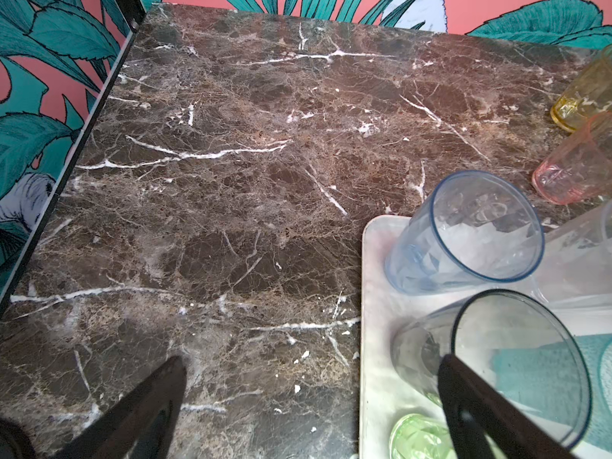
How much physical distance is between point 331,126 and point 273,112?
91 mm

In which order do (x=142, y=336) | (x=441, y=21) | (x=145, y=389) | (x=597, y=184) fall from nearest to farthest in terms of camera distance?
(x=145, y=389) → (x=142, y=336) → (x=597, y=184) → (x=441, y=21)

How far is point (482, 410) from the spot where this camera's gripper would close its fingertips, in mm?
54

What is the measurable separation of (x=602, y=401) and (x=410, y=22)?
1.898ft

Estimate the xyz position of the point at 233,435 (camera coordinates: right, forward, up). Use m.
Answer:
(-0.069, 0.255, -0.184)

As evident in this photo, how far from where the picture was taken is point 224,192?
0.345 meters

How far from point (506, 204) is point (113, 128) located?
482mm

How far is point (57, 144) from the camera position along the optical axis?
385 millimetres

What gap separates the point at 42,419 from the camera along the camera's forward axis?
0.253 meters

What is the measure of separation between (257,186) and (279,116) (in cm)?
12.0

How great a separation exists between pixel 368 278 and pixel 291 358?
12.0 cm

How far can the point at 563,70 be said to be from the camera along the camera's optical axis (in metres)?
0.462

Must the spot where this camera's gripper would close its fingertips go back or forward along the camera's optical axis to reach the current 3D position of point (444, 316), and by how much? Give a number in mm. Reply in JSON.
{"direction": "forward", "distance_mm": 84}

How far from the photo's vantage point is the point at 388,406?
10.45 inches

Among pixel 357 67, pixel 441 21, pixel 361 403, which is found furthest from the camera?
pixel 441 21

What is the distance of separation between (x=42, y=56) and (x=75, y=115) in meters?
0.080

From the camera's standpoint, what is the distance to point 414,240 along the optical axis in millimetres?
214

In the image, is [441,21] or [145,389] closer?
[145,389]

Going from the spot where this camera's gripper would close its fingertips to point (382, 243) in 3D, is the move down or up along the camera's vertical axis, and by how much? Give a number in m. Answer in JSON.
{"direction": "up", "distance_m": 0.032}

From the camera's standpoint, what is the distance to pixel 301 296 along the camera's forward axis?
11.92 inches

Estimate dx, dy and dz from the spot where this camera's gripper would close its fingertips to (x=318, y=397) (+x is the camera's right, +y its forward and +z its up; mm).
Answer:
(12, 173, -112)

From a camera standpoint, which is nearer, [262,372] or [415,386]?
[415,386]

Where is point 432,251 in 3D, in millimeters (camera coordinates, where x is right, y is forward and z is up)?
(94, 191, -15)

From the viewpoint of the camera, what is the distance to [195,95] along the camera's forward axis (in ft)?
1.317

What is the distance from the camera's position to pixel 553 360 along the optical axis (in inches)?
6.56

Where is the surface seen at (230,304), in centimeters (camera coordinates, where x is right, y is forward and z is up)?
(-8.6, 29.6, -7.9)

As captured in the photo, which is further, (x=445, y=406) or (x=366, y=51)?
(x=366, y=51)
